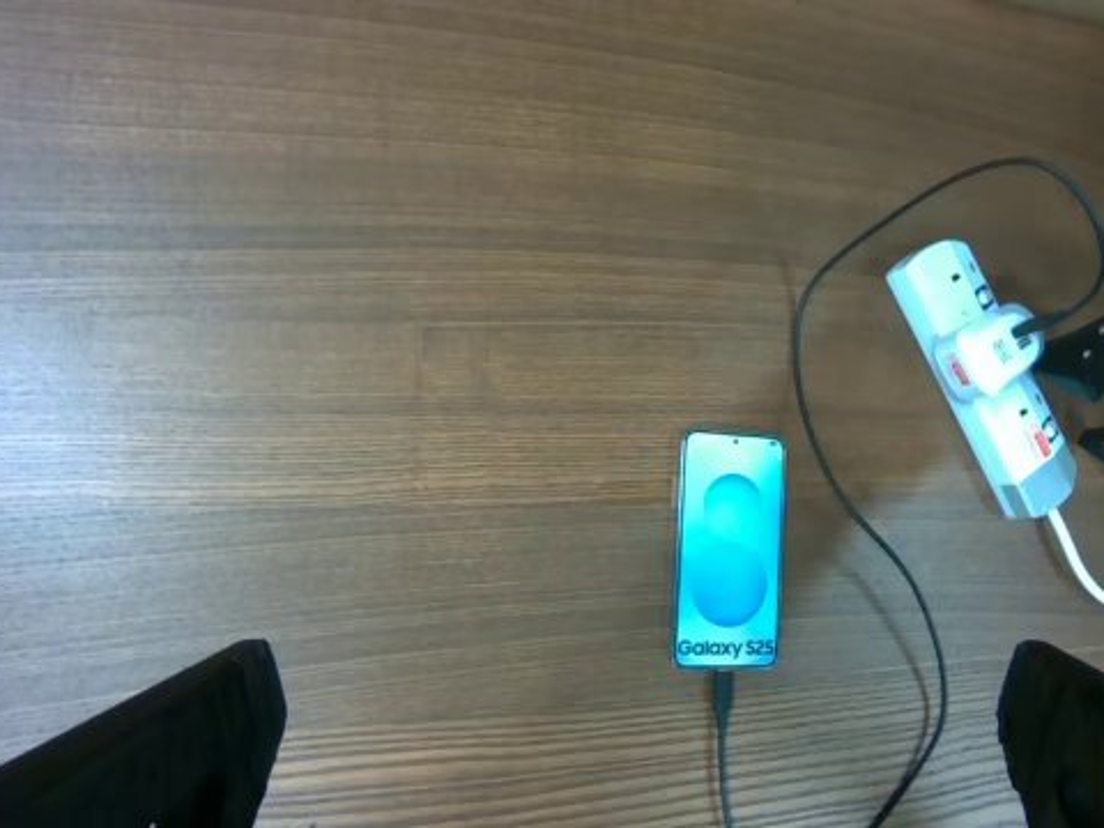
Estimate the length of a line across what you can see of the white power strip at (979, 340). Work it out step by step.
Real span ≈ 20.6 cm
Opposite edges: (932, 245), (1060, 502)
Apparent span = √((1060 - 932)² + (502 - 245)²) = 287 px
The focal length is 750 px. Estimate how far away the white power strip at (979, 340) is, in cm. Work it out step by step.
Depth = focal length × real span / apparent span = 750 × 20.6 / 287 = 53.8 cm
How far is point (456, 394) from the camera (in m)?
0.438
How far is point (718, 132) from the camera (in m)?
0.510
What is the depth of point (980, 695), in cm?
52.3
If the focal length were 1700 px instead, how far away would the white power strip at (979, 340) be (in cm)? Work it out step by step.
Depth = focal length × real span / apparent span = 1700 × 20.6 / 287 = 122.0 cm
